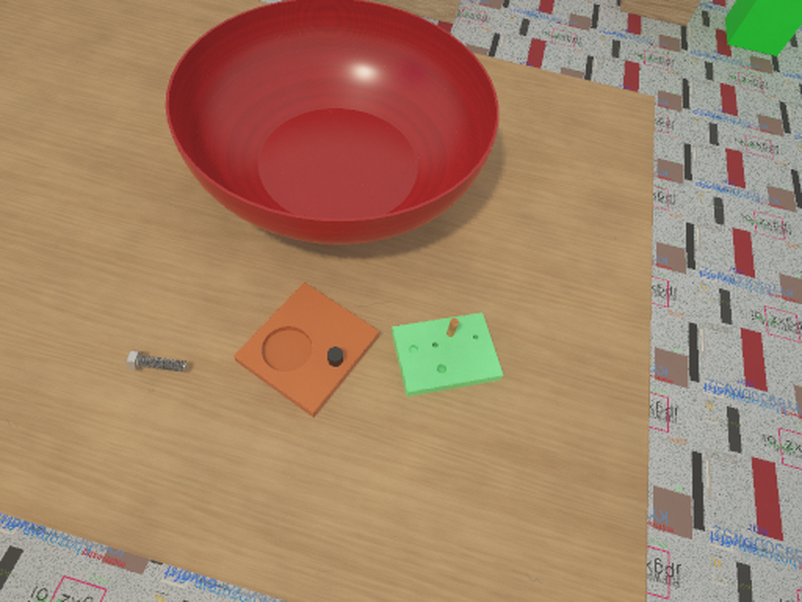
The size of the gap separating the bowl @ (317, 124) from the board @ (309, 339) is 31 mm.
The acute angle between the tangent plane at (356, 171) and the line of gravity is 90°.
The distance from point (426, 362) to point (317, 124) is 254 mm.
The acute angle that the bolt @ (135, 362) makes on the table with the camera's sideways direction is 6°.
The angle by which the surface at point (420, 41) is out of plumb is 12°.
